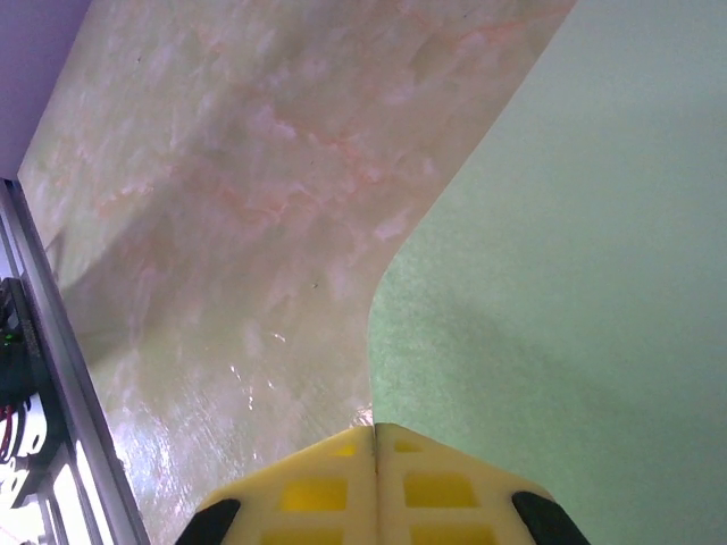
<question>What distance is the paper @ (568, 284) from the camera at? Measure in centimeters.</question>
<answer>About 11.5 centimeters.</answer>
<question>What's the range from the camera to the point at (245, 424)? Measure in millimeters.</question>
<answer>About 180 millimeters.</answer>
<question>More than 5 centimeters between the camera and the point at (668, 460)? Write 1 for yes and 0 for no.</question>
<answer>1</answer>
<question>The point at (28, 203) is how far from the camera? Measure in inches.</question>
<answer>About 17.1 inches.</answer>
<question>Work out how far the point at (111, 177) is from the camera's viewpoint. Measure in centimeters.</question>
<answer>About 32.0 centimeters.</answer>
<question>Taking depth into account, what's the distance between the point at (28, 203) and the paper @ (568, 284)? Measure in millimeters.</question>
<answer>About 507 millimeters.</answer>
